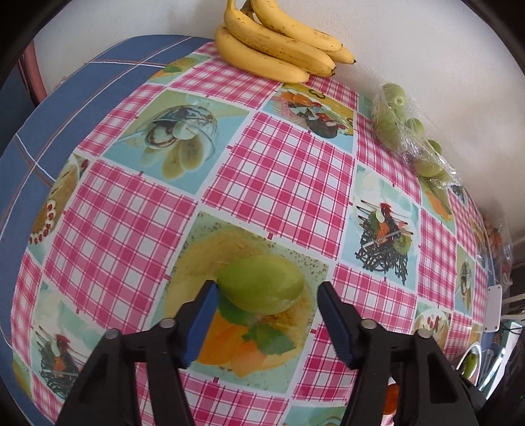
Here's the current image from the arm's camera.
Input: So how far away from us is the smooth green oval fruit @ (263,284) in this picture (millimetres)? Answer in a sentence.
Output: The camera sees the smooth green oval fruit @ (263,284) at a depth of 113 mm.
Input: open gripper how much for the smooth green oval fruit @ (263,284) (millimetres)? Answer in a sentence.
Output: From the image, the width of the smooth green oval fruit @ (263,284) is estimated at 51 mm.
